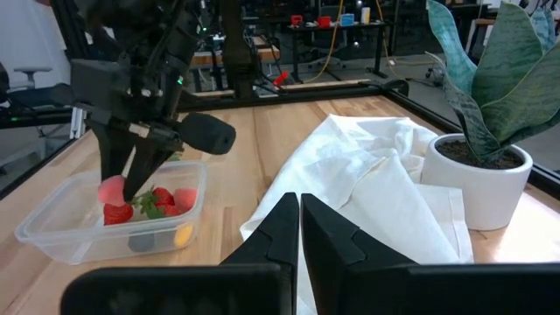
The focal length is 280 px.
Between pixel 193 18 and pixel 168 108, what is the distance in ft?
0.318

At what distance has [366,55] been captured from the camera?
175.93 inches

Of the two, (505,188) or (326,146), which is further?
(326,146)

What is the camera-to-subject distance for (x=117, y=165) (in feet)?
0.966

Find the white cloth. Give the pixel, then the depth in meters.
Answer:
(367, 175), 0.348 meters

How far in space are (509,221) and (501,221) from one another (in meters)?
0.026

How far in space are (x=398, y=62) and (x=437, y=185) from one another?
16.496 feet

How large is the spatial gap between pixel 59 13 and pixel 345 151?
0.658 metres

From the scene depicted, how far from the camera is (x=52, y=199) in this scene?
0.308 metres

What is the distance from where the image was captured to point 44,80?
2632 millimetres

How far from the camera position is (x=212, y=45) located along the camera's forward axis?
170.6 centimetres

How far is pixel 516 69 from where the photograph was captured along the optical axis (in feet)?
0.755

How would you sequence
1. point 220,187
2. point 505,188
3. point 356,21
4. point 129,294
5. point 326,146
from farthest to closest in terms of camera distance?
point 356,21 → point 326,146 → point 220,187 → point 505,188 → point 129,294

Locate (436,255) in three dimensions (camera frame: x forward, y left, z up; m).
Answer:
(0.242, -0.135, -0.084)

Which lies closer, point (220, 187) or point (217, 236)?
point (217, 236)

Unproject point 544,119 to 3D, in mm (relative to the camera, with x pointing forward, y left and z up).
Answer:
(255, -240, 34)

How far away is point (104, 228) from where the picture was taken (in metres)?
0.263

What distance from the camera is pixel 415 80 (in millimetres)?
3852
